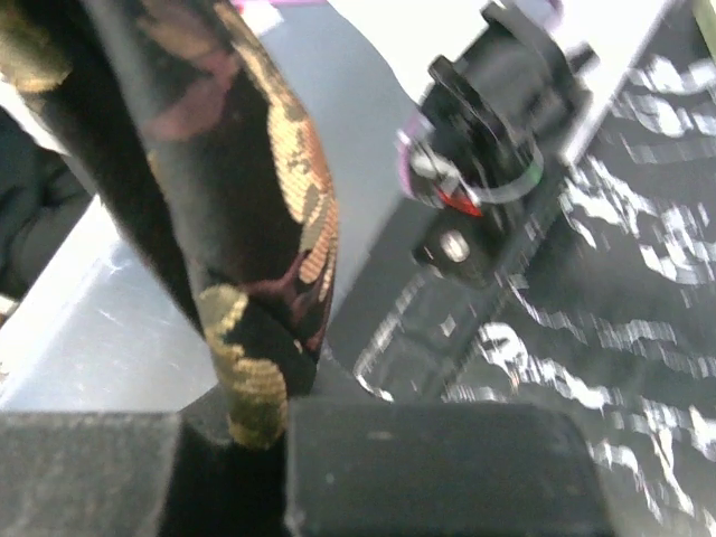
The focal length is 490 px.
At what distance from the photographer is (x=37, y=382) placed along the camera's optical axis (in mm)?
577

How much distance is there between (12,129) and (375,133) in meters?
0.756

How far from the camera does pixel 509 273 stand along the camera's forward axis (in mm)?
385

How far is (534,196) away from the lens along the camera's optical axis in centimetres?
40.1

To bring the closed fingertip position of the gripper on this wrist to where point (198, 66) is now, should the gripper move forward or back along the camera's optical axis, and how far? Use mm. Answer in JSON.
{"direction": "back", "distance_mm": 89}

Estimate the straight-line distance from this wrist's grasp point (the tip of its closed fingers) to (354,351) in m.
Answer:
0.269

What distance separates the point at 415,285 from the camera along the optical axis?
0.415 meters

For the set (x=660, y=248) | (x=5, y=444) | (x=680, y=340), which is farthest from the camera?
(x=660, y=248)

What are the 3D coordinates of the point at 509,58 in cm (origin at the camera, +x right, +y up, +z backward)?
(9.1, 12.7, -30.0)

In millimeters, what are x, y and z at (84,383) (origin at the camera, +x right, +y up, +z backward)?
(-319, -134, -538)

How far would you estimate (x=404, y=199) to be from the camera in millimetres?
459

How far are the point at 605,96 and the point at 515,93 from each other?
6.43 inches

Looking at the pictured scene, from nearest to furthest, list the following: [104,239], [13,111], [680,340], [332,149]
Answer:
[680,340], [332,149], [104,239], [13,111]

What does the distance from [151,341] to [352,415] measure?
0.543m

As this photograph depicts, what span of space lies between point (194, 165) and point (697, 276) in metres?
0.363

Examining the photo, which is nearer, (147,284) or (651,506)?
(651,506)

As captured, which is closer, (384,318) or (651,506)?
(651,506)

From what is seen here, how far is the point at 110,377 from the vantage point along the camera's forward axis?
1.720 feet

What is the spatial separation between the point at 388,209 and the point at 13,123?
81.5 cm

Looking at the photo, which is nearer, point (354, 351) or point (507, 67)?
point (507, 67)

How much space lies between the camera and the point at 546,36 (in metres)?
0.305

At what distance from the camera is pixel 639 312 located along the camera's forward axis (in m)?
0.336

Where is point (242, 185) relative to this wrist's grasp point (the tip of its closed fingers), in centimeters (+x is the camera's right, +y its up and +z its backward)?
(0.4, 3.0, 8.3)

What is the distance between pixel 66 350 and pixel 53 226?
1.111 feet

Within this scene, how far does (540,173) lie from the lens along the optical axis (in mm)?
404

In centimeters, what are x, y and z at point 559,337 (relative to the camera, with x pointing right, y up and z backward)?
(14.0, -4.8, -35.0)

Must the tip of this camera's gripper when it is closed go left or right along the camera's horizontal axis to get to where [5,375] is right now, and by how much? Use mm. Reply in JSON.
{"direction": "left", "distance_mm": 457}
